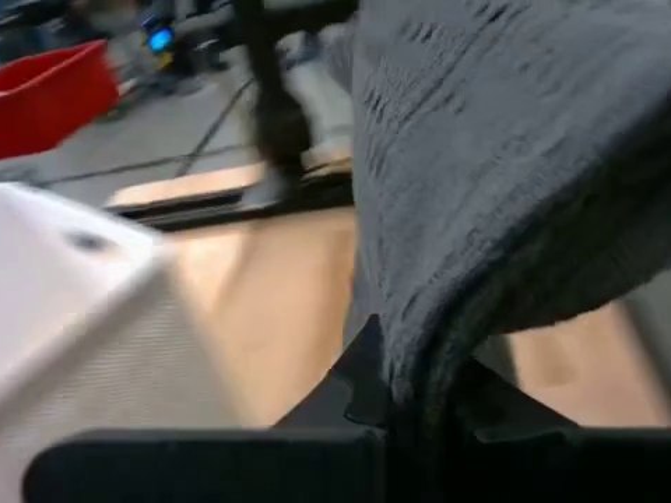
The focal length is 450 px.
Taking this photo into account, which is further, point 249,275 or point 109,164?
point 109,164

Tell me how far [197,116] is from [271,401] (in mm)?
3560

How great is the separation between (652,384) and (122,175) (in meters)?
3.209

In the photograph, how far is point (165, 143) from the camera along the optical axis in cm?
331.2

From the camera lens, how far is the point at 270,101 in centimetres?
57.8

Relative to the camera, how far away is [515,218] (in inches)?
2.80

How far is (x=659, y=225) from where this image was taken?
0.252ft

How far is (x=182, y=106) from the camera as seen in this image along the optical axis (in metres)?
3.910

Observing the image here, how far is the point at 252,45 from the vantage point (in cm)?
54.0

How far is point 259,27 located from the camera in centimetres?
53.0

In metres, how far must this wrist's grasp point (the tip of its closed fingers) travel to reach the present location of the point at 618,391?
0.344

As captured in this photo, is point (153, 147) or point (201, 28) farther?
point (153, 147)

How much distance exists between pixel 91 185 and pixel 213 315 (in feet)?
9.541

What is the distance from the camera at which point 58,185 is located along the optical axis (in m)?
3.164

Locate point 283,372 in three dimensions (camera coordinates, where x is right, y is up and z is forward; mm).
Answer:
(-53, -123, 461)

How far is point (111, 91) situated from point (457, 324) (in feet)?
6.931

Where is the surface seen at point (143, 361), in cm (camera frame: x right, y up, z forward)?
(-11.9, -6.8, 28.5)

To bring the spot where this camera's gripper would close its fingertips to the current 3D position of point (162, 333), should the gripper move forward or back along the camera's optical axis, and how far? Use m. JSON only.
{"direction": "forward", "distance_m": 0.183}

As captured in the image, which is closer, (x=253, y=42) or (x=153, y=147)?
(x=253, y=42)

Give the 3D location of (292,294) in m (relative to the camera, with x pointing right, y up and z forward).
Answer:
(-0.051, -0.052, 0.549)

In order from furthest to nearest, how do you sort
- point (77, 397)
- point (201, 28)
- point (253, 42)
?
point (201, 28) → point (253, 42) → point (77, 397)

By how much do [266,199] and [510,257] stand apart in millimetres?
640

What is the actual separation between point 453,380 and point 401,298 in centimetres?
1.9

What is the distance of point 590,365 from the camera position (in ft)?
1.254

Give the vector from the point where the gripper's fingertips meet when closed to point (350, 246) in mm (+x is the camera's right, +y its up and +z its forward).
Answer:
(4, 26, 485)

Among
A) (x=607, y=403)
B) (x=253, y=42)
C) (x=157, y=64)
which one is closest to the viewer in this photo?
(x=607, y=403)

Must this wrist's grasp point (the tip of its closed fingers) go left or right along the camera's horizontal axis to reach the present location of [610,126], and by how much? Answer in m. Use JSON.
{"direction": "right", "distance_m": 0.026}
